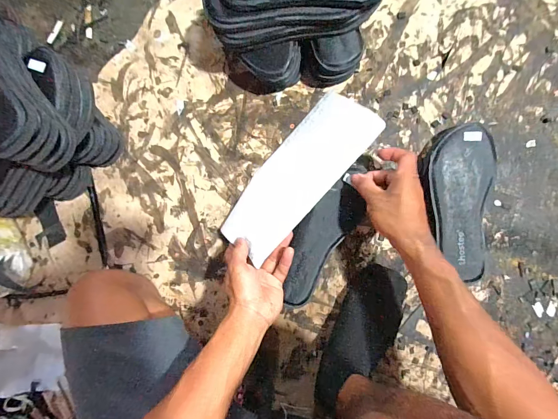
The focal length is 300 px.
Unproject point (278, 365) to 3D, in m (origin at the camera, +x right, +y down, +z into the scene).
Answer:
(0.000, 0.264, 0.516)

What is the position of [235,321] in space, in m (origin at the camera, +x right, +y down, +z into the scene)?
(-0.054, 0.138, 0.374)

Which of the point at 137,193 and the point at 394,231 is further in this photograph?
the point at 137,193

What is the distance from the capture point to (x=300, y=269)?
475 millimetres

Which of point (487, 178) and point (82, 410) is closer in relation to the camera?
point (82, 410)

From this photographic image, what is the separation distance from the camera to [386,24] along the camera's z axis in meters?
0.485

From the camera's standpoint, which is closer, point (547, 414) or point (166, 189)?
point (547, 414)

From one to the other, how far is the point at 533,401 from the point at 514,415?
0.069 feet

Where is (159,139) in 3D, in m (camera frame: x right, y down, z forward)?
(-0.207, -0.121, 0.524)

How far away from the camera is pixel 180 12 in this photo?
502 mm

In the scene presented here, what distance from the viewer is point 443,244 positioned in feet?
1.506

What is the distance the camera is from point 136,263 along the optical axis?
1.766 ft

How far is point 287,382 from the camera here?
20.24 inches

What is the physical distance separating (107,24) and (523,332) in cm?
86.7

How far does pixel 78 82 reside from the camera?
1.407ft

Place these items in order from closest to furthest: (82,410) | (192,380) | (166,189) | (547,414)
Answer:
(547,414) → (192,380) → (82,410) → (166,189)

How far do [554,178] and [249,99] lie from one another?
505 mm

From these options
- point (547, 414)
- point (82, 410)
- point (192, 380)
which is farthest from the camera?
point (82, 410)

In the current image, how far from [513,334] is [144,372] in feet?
1.869

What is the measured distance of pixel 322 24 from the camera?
1.320 feet

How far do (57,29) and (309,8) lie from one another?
1.458 feet

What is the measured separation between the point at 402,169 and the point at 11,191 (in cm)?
52.4

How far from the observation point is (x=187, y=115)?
51.7 centimetres
